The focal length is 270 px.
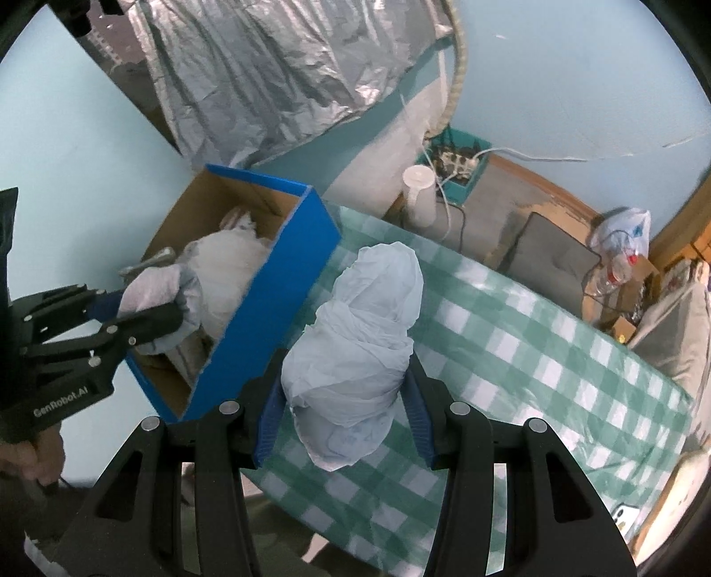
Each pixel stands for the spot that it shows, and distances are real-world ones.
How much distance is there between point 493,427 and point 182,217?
44.2 cm

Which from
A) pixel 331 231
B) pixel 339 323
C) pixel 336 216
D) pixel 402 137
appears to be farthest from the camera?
pixel 402 137

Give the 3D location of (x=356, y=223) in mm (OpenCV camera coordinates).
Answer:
(17, -87, 367)

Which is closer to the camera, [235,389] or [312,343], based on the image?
[312,343]

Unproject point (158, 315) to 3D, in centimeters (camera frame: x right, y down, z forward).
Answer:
(-10.7, 1.7, 13.1)

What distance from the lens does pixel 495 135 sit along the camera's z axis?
954 millimetres

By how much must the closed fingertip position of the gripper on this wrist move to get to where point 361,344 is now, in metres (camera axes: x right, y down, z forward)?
(0.004, -0.018, -0.041)

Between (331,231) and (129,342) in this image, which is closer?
(129,342)

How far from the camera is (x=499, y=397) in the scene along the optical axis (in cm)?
24.4

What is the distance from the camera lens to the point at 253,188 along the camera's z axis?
348 millimetres

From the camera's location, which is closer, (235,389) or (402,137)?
(235,389)

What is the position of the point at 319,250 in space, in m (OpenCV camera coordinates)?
(-0.031, -0.044, 0.331)

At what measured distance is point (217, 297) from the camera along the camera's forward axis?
0.243 metres

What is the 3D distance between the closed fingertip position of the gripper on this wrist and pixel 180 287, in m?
0.109

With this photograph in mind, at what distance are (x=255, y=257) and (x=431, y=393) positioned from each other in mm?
233

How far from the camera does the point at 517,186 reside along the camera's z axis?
1044 mm

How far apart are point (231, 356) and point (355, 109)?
0.487m

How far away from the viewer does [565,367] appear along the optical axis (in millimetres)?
228

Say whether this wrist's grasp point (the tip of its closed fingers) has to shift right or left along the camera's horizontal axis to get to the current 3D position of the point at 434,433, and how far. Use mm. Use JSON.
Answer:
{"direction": "right", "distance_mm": 25}

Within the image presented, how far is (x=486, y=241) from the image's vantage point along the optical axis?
101.2 cm

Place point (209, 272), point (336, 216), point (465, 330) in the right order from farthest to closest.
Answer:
point (336, 216) > point (465, 330) > point (209, 272)

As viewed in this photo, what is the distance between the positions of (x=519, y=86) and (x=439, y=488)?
1191mm

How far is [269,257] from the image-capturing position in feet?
0.829

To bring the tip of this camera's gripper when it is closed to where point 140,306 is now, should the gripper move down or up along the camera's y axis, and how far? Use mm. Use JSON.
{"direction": "up", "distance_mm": 25}

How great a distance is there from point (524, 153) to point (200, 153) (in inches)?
48.75

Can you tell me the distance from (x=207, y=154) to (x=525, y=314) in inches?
21.21

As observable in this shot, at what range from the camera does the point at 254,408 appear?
76mm
